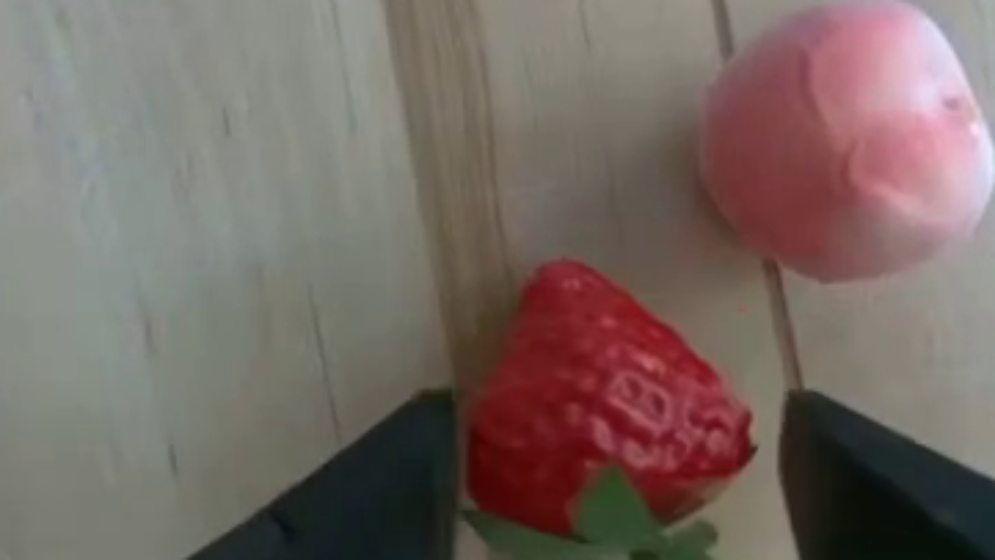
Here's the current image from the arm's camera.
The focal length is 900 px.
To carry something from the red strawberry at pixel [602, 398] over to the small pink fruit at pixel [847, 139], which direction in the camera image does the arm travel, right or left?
right
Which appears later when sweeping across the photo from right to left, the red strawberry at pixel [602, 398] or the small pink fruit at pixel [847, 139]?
the red strawberry
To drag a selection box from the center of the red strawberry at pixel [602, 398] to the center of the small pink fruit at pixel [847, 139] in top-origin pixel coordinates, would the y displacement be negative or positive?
negative
